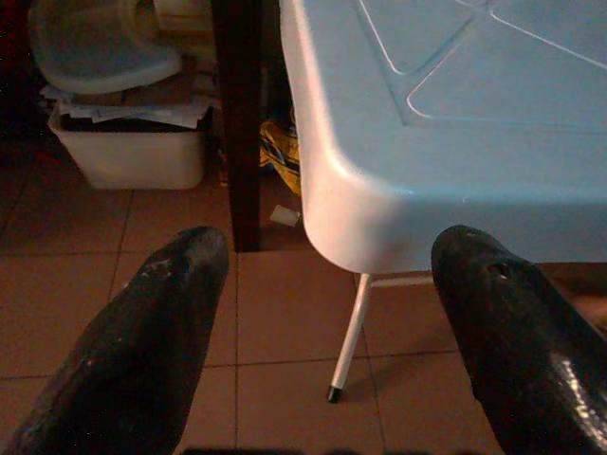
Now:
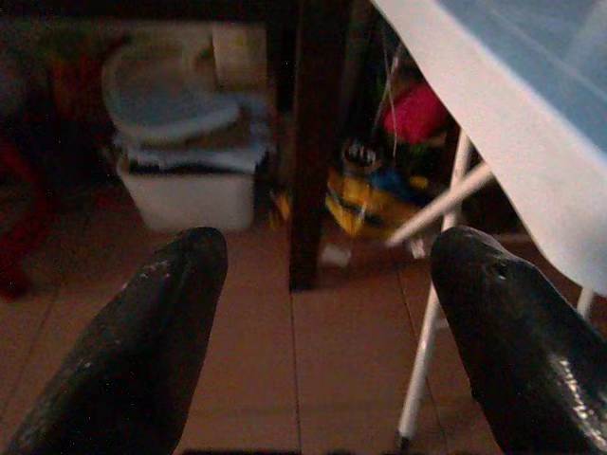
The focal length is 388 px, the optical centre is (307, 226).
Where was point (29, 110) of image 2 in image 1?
out of view
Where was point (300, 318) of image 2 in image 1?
[244, 278]
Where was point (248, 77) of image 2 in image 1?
[192, 25]
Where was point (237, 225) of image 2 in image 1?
[183, 184]
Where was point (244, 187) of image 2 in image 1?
[187, 145]
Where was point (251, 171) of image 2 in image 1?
[193, 128]
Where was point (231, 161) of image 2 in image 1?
[171, 118]
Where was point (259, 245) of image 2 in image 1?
[206, 205]
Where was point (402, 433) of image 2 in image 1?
[335, 387]
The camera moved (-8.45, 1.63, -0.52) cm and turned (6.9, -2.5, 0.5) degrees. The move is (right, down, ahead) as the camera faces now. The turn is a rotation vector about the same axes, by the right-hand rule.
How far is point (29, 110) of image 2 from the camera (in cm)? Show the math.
Match in image 1: out of view, so can't triangulate
Depth by eye ≈ 94.8 cm
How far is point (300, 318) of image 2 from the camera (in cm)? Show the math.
Match in image 1: (244, 278)
Lens distortion: small
Corrected for the turn = (244, 278) rotated by (-6.9, 2.5, -0.5) degrees = (261, 327)
Disparity in x = 261 - 300 = -39 px
Pixels from centre = 261 - 307 = -46 px
Depth = (focal length * move right - pixels from centre * move ahead) / disparity = (388 * (-8.45) - (-46) * (-0.52)) / (-39) = (-3278.6 - 23.92) / (-39) = -3302.52 / (-39) = 84.7 cm
